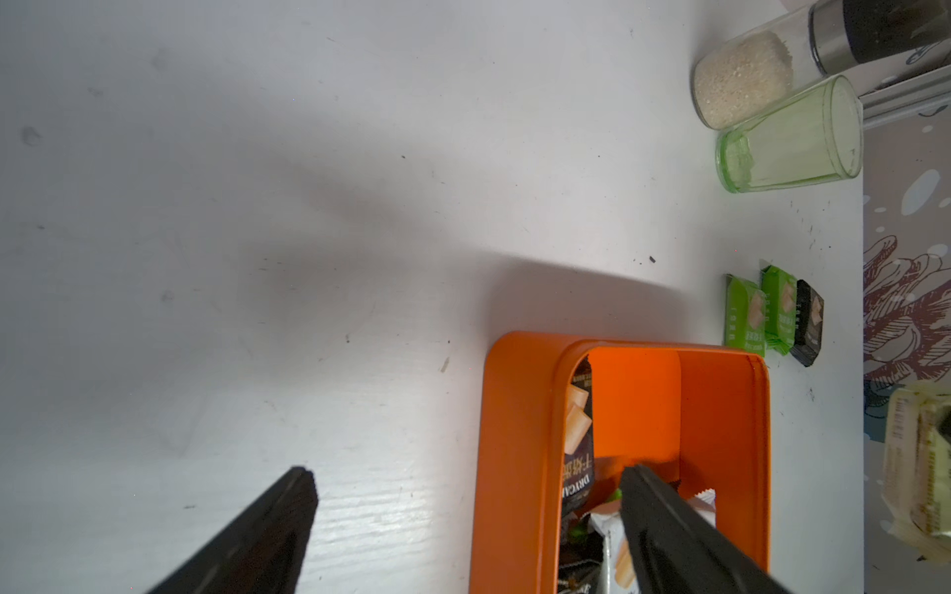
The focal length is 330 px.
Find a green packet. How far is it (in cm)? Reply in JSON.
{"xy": [777, 283], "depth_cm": 33.4}
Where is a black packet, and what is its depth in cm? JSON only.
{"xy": [810, 306], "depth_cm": 36.5}
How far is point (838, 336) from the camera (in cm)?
44.3
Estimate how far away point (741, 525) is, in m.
0.221
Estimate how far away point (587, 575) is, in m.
0.168
